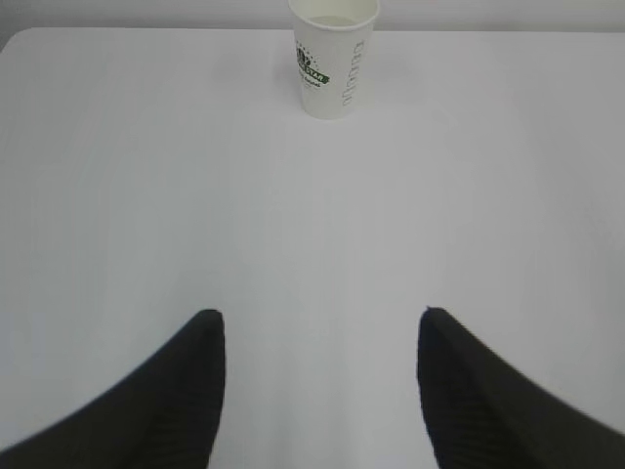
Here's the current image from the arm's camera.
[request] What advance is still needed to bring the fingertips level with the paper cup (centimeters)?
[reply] 35.7
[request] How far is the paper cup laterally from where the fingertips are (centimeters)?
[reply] 1.4 to the right
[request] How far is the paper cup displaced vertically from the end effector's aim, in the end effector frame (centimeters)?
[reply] 7.6 up
